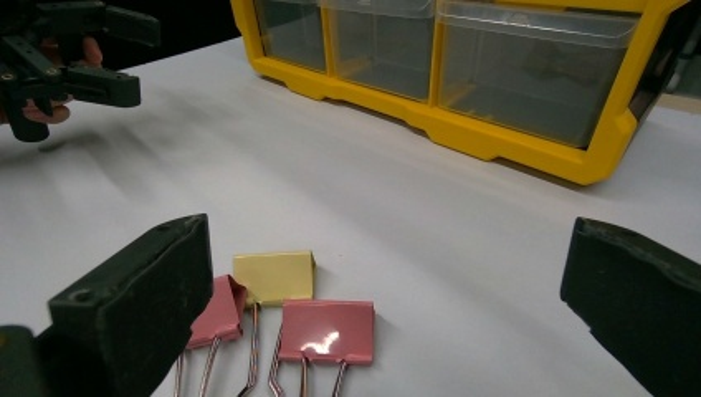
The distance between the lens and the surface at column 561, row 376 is 14.7 centimetres.
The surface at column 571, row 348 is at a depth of 15.6 centimetres.
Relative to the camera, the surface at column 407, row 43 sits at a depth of 28.5 centimetres.
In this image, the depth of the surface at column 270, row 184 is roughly 26.9 centimetres.
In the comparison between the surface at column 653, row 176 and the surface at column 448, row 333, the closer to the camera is the surface at column 448, row 333.
